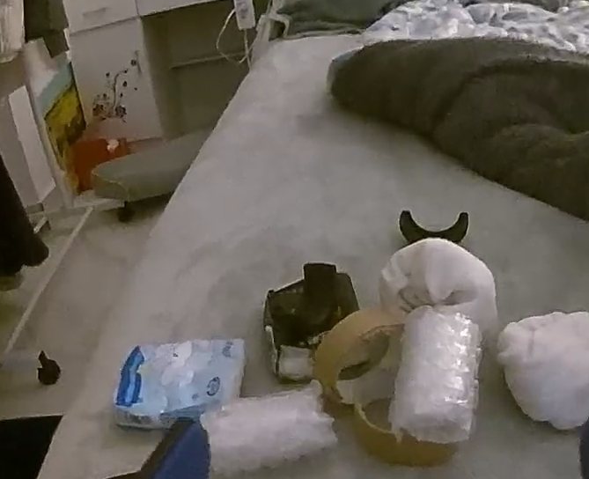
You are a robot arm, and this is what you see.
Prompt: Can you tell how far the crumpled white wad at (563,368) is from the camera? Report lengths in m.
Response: 0.221 m

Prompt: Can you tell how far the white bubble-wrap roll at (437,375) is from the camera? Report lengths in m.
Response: 0.218 m

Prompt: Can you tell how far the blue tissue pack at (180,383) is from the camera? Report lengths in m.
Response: 0.287 m

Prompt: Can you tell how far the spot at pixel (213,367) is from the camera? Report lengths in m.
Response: 0.292 m

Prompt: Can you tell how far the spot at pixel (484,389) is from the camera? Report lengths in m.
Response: 0.262 m

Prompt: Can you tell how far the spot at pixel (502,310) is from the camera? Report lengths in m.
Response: 0.312 m

